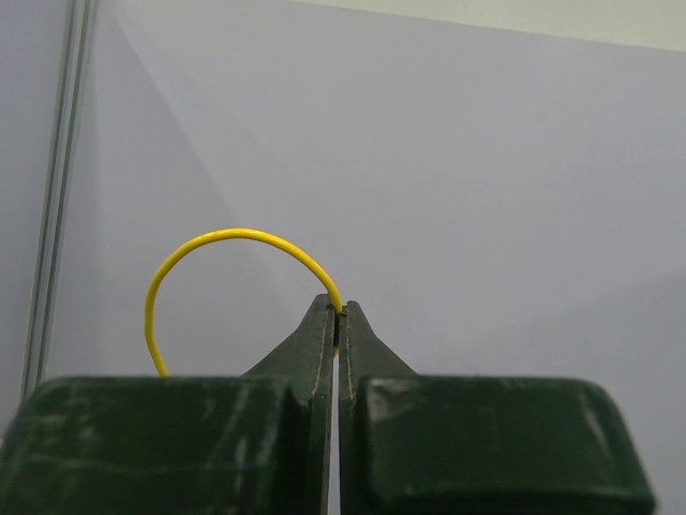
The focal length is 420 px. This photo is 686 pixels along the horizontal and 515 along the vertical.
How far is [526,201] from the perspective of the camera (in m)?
0.53

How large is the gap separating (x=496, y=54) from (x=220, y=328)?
1.932 ft

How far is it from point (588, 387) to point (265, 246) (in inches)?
25.84

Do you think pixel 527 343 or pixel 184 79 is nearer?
pixel 527 343

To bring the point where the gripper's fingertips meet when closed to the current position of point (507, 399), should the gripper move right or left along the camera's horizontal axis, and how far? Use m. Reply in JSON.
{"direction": "right", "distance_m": 0.016}

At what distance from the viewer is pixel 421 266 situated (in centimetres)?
58.7

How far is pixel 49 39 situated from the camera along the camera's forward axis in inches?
29.16

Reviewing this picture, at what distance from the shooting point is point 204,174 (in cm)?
70.7

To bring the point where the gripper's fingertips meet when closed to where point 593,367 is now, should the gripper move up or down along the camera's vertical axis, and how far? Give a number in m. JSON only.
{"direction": "down", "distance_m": 0.119}

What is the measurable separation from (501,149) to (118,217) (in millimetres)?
675

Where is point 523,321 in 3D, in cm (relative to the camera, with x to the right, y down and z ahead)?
(23.3, 8.3, 54.4)

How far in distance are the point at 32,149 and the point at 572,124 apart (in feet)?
2.93

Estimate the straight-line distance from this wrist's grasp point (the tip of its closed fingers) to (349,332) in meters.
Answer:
0.04

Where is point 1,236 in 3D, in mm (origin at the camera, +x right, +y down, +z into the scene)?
(-623, -37, 754)

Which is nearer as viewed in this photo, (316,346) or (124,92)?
(316,346)

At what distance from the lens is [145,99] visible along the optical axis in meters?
0.74

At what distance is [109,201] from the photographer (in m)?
0.79

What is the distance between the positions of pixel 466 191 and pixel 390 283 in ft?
0.54

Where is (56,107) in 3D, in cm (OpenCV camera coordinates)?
(-54.3, -28.1, 78.1)

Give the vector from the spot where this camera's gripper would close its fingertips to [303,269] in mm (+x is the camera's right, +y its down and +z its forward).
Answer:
(-60, 2, 503)

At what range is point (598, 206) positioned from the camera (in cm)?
50.4

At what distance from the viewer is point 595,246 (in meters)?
0.51

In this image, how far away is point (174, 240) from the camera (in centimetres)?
73.9

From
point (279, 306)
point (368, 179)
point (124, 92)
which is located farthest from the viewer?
point (124, 92)

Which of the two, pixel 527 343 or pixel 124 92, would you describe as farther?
pixel 124 92

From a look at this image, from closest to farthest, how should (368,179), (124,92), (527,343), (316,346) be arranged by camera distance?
1. (316,346)
2. (527,343)
3. (368,179)
4. (124,92)

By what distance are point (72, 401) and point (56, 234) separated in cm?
96.7
